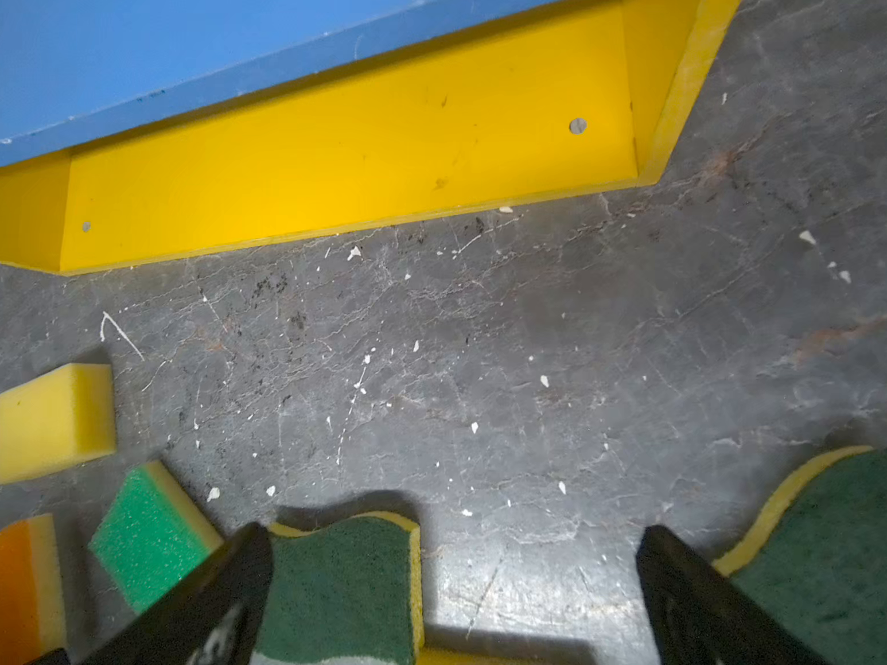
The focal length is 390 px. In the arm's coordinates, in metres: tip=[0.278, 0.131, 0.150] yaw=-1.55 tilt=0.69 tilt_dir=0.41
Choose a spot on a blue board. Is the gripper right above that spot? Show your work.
Blue board: at (65, 61)
Where the gripper would land: (525, 451)
Gap right in the picture ≈ -0.168 m
Gap up in the picture ≈ 0.166 m
Picture right, in the arm's axes = (cos(yaw), sin(yaw)) = (cos(-1.55), sin(-1.55)) = (0.021, -1.000)
Picture up, in the arm's axes = (-sin(yaw), cos(yaw)) = (1.000, 0.021)
Move = gap right × picture right + gap up × picture up = -0.168 × (0.021, -1.000) + 0.166 × (1.000, 0.021) = (0.162, 0.171) m
Goal = tip + move = (0.278, 0.131) + (0.162, 0.171) = (0.440, 0.302) m
Length of the move = √(0.162² + 0.171²) = 0.236 m
Lined up (within 0.02 m)? 0.236 ≥ 0.02, so no
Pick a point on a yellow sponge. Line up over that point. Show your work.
Yellow sponge: at (54, 415)
Where the gripper would land: (525, 451)
Gap right in the picture ≈ -0.366 m
Gap up in the picture ≈ 0.019 m
Picture right, in the arm's axes = (cos(yaw), sin(yaw)) = (cos(-1.55), sin(-1.55)) = (0.021, -1.000)
Picture up, in the arm's axes = (-sin(yaw), cos(yaw)) = (1.000, 0.021)
Move = gap right × picture right + gap up × picture up = -0.366 × (0.021, -1.000) + 0.019 × (1.000, 0.021) = (0.011, 0.366) m
Goal = tip + move = (0.278, 0.131) + (0.011, 0.366) = (0.289, 0.497) m
Length of the move = √(0.011² + 0.366²) = 0.366 m
Lined up before moving (within 0.02 m)? 0.366 ≥ 0.02, so no
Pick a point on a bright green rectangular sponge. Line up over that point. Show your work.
Bright green rectangular sponge: at (154, 539)
Where the gripper would land: (525, 451)
Gap right in the picture ≈ -0.259 m
Gap up in the picture ≈ -0.062 m
Picture right, in the arm's axes = (cos(yaw), sin(yaw)) = (cos(-1.55), sin(-1.55)) = (0.021, -1.000)
Picture up, in the arm's axes = (-sin(yaw), cos(yaw)) = (1.000, 0.021)
Move = gap right × picture right + gap up × picture up = -0.259 × (0.021, -1.000) + (-0.062) × (1.000, 0.021) = (-0.067, 0.258) m
Goal = tip + move = (0.278, 0.131) + (-0.067, 0.258) = (0.211, 0.389) m
Length of the move = √((-0.067)² + 0.258²) = 0.267 m
Lined up before moving (within 0.02 m)? 0.267 ≥ 0.02, so no
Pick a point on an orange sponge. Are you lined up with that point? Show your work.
Orange sponge: at (12, 599)
Where the gripper would land: (525, 451)
Gap right in the picture ≈ -0.368 m
Gap up in the picture ≈ -0.104 m
Picture right, in the arm's axes = (cos(yaw), sin(yaw)) = (cos(-1.55), sin(-1.55)) = (0.021, -1.000)
Picture up, in the arm's axes = (-sin(yaw), cos(yaw)) = (1.000, 0.021)
Move = gap right × picture right + gap up × picture up = -0.368 × (0.021, -1.000) + (-0.104) × (1.000, 0.021) = (-0.112, 0.366) m
Goal = tip + move = (0.278, 0.131) + (-0.112, 0.366) = (0.166, 0.497) m
Length of the move = √((-0.112)² + 0.366²) = 0.383 m
Lined up (within 0.02 m)? 0.383 ≥ 0.02, so no
